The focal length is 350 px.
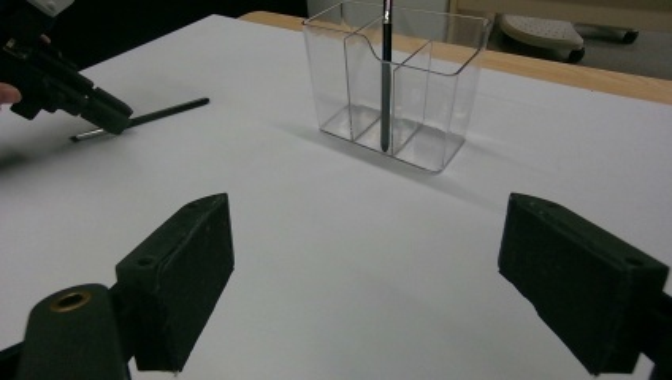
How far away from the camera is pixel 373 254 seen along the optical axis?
0.227m

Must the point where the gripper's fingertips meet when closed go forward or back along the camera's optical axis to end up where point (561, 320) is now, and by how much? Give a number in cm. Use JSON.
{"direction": "back", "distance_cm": 3.0}

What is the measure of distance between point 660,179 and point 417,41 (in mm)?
207

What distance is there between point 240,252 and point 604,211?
253 millimetres

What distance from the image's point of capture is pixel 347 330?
0.633ft

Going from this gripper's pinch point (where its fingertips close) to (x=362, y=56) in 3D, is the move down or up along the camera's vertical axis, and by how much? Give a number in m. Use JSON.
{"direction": "up", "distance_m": 0.105}

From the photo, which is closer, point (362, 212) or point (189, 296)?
point (189, 296)

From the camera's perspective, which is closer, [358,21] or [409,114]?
[409,114]

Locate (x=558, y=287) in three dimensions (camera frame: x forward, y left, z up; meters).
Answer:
(0.082, -0.054, -0.023)

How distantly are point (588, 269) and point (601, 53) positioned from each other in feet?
6.562

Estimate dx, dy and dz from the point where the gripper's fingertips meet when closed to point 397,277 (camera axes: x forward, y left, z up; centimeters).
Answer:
(10.1, -3.0, -4.6)

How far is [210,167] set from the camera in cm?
31.0

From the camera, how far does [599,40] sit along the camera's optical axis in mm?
1651

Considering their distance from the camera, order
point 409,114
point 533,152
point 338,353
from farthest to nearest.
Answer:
point 533,152 > point 409,114 > point 338,353

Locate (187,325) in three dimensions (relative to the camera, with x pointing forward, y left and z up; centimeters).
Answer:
(7.0, 3.0, -2.8)

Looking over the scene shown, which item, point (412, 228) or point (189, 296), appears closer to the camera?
point (189, 296)

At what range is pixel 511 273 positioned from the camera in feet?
0.326

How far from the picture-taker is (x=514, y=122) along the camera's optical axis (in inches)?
12.39

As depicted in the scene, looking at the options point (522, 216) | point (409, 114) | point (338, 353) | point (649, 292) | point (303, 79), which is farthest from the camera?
point (303, 79)

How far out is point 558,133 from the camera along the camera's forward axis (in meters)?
0.298

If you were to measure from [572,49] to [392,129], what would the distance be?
5.699 feet

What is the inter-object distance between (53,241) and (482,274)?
1.021ft

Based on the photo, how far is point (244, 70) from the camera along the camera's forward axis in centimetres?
44.7

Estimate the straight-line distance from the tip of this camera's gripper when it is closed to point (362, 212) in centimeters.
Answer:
14.2

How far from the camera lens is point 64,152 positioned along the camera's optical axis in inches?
13.68

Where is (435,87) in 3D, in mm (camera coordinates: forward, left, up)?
(226, -66, 68)

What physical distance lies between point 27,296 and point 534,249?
29.7 centimetres
